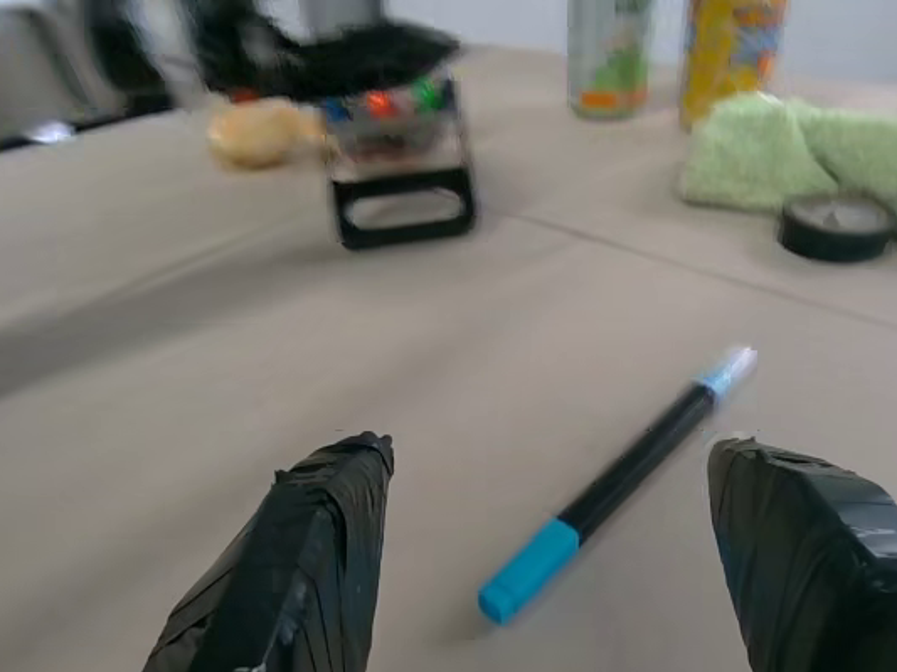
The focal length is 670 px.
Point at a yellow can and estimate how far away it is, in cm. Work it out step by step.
Position in the image: (732, 34)
Endpoints: (685, 60), (771, 68)
Apparent size = √((771 - 685)² + (68 - 60)²) = 86 px
Real size ≈ 5.2 cm
Depth = focal length · real size / apparent size = 670 · 5.2 / 86 = 40.5 cm
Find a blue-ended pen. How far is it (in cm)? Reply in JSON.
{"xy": [552, 546], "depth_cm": 17.7}
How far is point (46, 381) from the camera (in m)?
0.272
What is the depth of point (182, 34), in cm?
27.1
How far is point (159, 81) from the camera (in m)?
0.272
